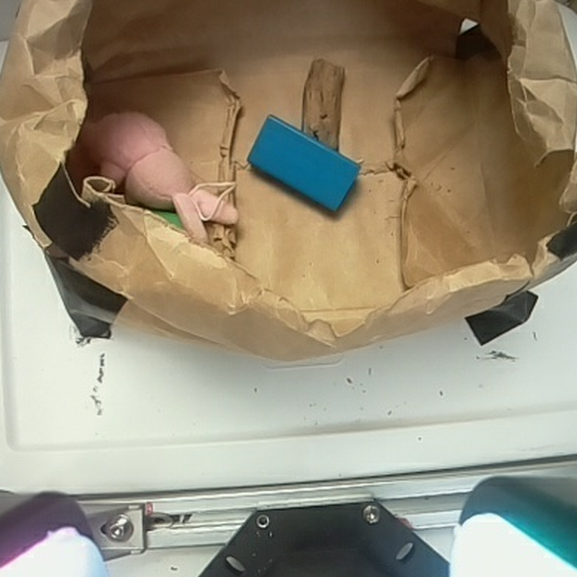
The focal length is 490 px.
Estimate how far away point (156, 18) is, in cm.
26.9
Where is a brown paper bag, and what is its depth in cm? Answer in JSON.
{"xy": [459, 214], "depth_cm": 29.0}
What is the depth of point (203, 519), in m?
0.286
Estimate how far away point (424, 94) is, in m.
0.288
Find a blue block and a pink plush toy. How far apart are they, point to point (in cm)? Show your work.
Blue block: pixel (315, 169), depth ≈ 27.8 cm
Pink plush toy: pixel (126, 143), depth ≈ 26.3 cm
Gap in the image plane ≈ 10.5 cm
Depth gap = 27.8 - 26.3 = 1.5 cm
Distance = √(gap in the image plane² + depth gap²) = √(10.5² + 1.5²) = 10.6 cm
